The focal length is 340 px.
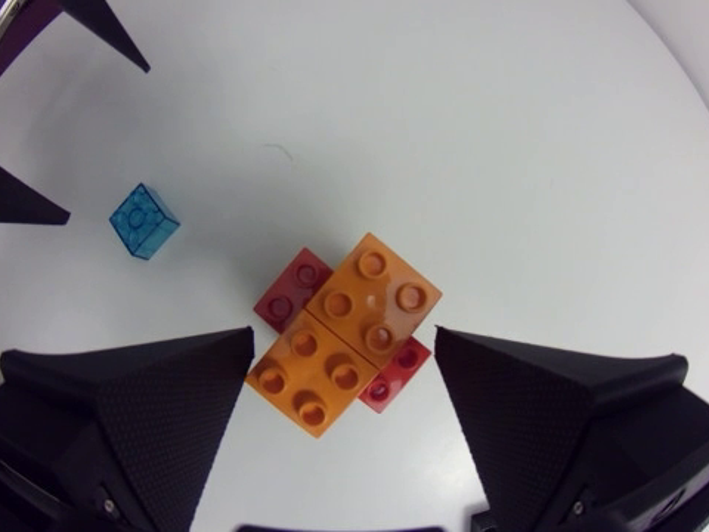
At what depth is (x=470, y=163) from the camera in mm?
193

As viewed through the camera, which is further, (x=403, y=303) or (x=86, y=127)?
(x=86, y=127)

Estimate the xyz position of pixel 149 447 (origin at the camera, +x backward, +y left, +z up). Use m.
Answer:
(-0.053, 0.042, -0.038)

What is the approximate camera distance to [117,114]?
0.610 ft

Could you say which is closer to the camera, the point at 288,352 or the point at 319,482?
the point at 288,352

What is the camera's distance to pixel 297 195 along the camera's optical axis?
0.185m

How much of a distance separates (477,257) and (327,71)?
0.153 meters

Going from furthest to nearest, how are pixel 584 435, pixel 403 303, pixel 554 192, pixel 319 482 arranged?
pixel 554 192 > pixel 319 482 > pixel 403 303 > pixel 584 435

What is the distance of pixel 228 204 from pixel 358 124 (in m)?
0.091

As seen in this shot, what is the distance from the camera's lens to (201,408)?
0.078 m

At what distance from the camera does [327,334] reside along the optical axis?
102 millimetres

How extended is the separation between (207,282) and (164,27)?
22.4 cm

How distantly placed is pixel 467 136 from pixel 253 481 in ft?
0.825

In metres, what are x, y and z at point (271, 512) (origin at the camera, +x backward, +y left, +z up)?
(-0.164, 0.051, -0.154)

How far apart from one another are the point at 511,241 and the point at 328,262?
111mm

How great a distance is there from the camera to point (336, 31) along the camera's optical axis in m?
0.200

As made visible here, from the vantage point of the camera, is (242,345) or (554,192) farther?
(554,192)

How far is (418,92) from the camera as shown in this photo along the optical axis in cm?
19.7

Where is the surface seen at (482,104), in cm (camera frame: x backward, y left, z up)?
(-19.9, -8.8, 10.9)

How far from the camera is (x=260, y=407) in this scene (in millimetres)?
172

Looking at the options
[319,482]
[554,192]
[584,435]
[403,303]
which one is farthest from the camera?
[554,192]

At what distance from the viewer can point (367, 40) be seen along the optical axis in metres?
0.201

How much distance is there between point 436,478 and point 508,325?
0.338 feet
